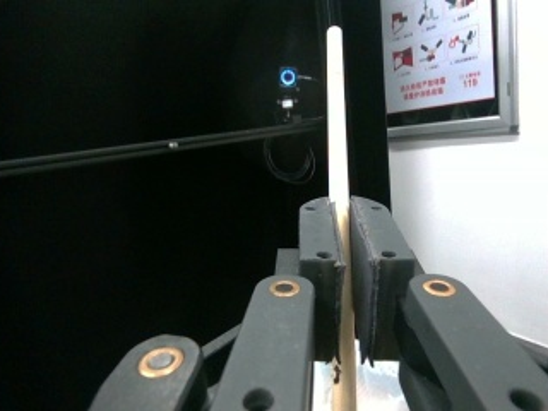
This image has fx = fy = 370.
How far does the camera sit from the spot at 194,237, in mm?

About 1360 mm.

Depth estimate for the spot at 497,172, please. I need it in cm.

About 134.4 cm.

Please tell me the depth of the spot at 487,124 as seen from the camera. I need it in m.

About 1.316 m.

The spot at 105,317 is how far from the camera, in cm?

About 122.4 cm.

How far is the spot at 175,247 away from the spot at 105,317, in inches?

About 11.9 in.

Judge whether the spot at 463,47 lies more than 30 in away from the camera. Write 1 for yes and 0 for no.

1

